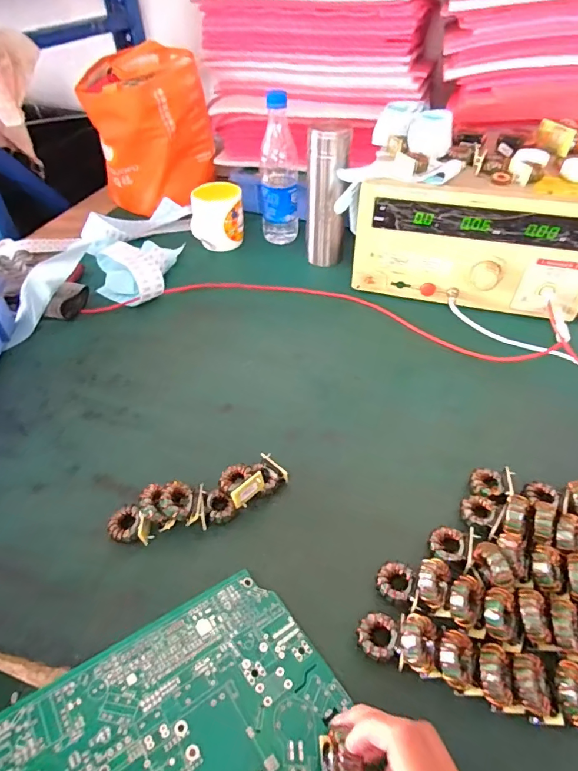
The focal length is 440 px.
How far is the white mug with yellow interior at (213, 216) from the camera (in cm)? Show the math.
Endpoints: (216, 181), (216, 252)
Physical size ≈ 12.2 cm
Size in pixels = 252 - 181 = 71 px
Depth = focal length * physical size / size in pixels = 440 * 12.2 / 71 = 75.6 cm
